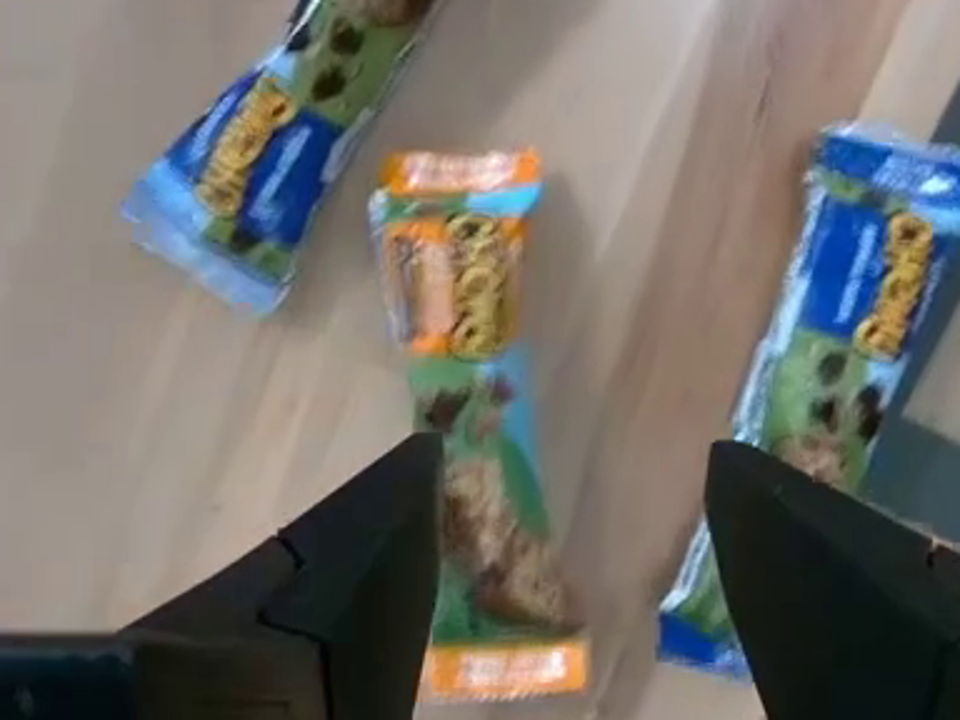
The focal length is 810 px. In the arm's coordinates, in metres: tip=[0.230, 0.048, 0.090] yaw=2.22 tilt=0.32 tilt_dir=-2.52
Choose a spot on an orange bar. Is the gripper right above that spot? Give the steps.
Orange bar: pixel (471, 406)
Going straight down, the gripper lands at: (555, 398)
Error right in the image ≈ -0.021 m
Error up in the image ≈ 0.001 m
Image right, in the arm's axes = (cos(yaw), sin(yaw)) = (cos(2.22), sin(2.22)) = (-0.605, 0.797)
Image up, in the arm's axes = (-sin(yaw), cos(yaw)) = (-0.797, -0.605)
Move = error right × image right + error up × image up = -0.021 × (-0.605, 0.797) + 0.001 × (-0.797, -0.605) = (0.012, -0.017) m
Goal = tip + move = (0.230, 0.048) + (0.012, -0.017) = (0.242, 0.031) m
Length of the move = √(0.012² + (-0.017)²) = 0.021 m
Lined up (within 0.02 m)? 0.021 ≥ 0.02, so no
